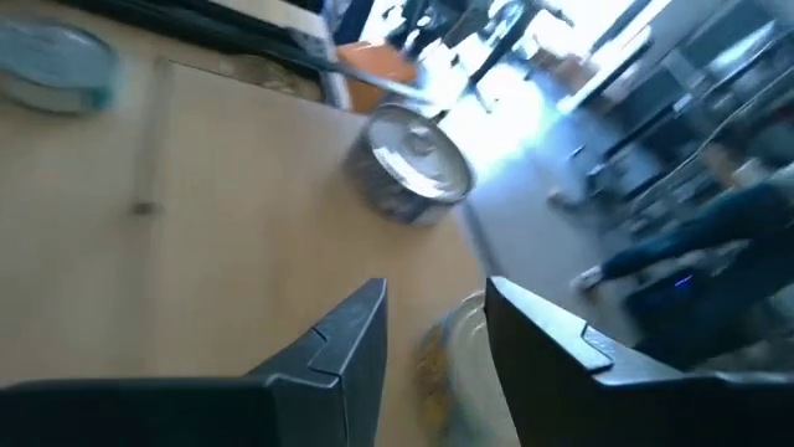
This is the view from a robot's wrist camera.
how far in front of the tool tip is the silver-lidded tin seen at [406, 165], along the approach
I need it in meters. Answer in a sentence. I'd say 0.155 metres.
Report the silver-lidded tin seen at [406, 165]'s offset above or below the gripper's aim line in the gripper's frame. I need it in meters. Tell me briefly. 0.001 metres up.
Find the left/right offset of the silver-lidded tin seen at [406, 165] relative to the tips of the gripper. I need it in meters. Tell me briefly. About 0.010 metres to the left, I think.
